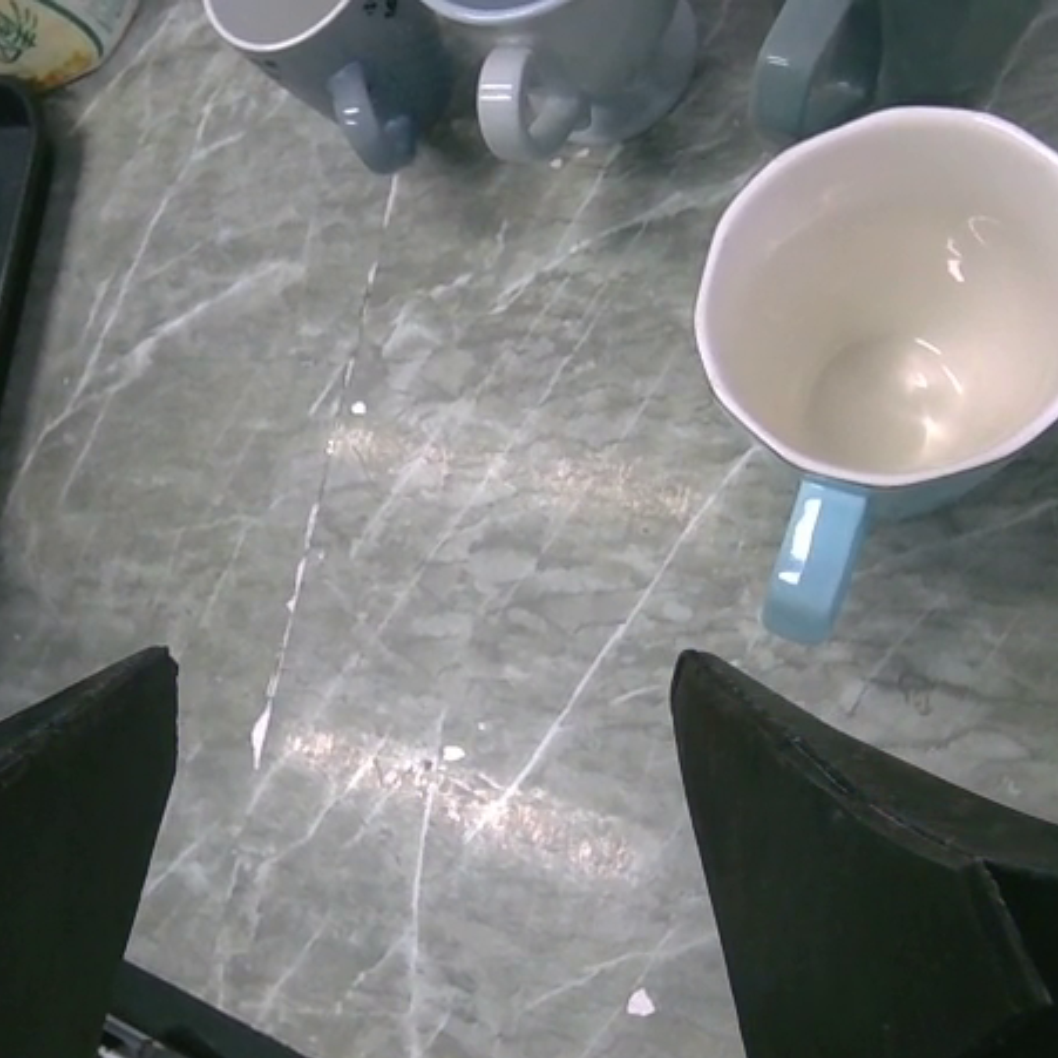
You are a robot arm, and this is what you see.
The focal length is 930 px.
If I push the dark teal mug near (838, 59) from its left side, will it move toward the centre or away from the centre of the photo?
Answer:
away from the centre
A hand reaching in from which edge of the photo is less likely to knock the dark teal mug, right or left?
Answer:
left
